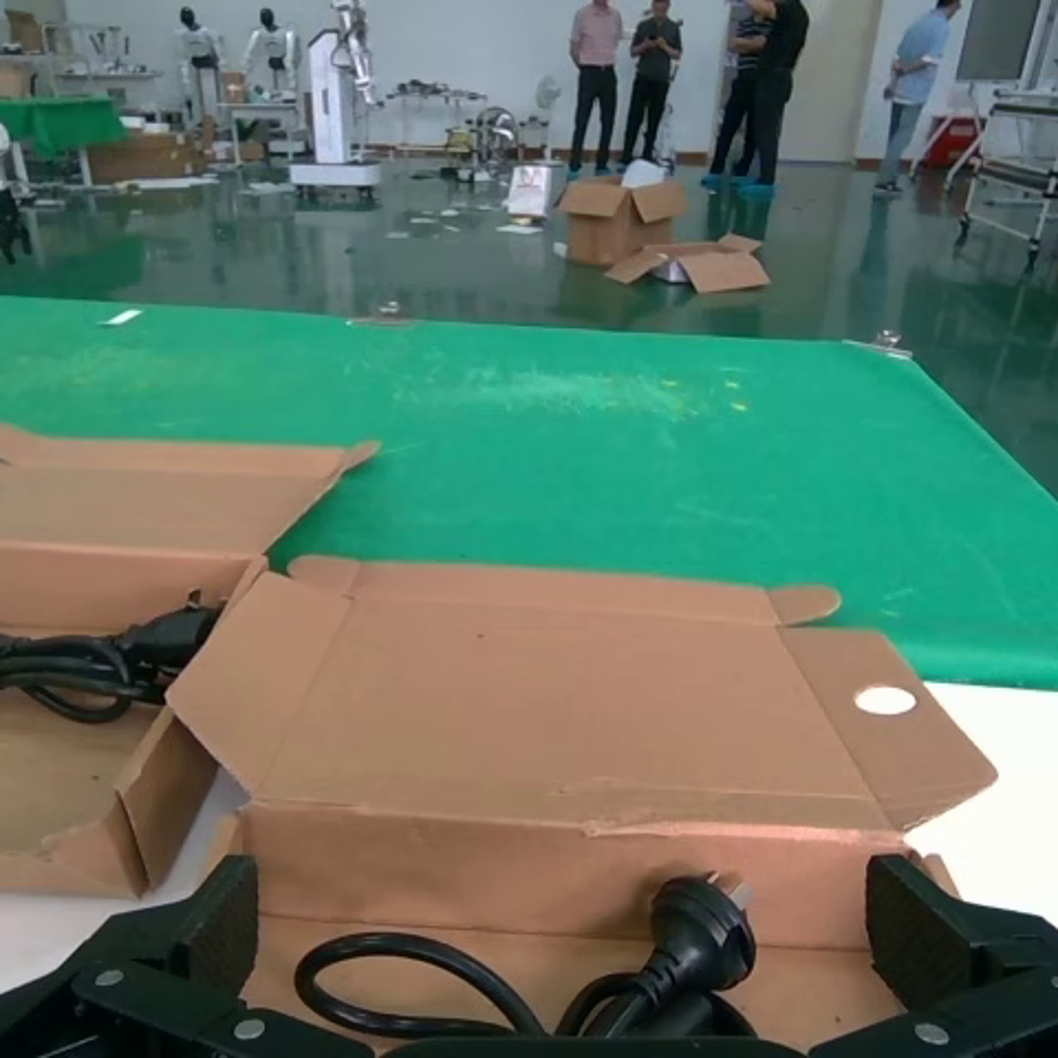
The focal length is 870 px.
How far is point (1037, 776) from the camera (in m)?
0.396
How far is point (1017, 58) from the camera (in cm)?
526.9
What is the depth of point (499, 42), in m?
6.233
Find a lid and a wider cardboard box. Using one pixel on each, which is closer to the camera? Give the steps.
Lid: at (38, 490), depth ≈ 56.8 cm
Wider cardboard box: at (618, 221), depth ≈ 388.4 cm
Depths: 56.8 < 388.4
Answer: lid
